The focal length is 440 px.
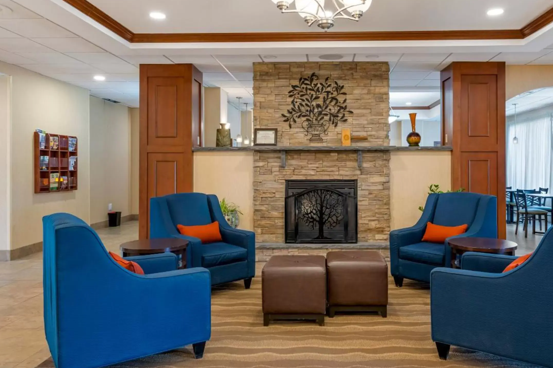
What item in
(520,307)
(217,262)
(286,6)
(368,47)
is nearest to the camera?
(520,307)

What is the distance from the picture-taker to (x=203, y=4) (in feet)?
14.1

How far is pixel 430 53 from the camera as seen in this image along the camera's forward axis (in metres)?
5.38

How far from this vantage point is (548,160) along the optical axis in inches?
377

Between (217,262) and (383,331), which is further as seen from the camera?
(217,262)

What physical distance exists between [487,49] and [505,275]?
366 centimetres

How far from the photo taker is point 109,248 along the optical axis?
6918mm

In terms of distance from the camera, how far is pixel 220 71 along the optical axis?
263 inches

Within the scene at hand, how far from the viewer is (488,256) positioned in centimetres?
323

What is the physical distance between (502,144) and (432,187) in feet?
3.69

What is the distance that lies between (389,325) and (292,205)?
2990 mm

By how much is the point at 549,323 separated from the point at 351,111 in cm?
430

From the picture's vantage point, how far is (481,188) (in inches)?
234

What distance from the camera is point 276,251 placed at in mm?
5988

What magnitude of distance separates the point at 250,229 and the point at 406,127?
8.70 m

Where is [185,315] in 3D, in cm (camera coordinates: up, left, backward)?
(-80, 55, -281)

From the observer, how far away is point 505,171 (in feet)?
19.3

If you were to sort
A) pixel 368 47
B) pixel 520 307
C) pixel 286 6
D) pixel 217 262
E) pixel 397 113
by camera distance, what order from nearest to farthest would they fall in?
pixel 520 307 → pixel 286 6 → pixel 217 262 → pixel 368 47 → pixel 397 113

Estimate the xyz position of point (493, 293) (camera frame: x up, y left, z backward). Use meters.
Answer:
(-0.63, -1.24, -2.45)

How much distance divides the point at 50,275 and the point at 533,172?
10832 millimetres

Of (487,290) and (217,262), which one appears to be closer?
(487,290)

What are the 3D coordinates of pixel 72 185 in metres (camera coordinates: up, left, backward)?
(-0.01, 3.40, -7.87)

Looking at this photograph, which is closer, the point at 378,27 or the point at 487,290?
the point at 487,290
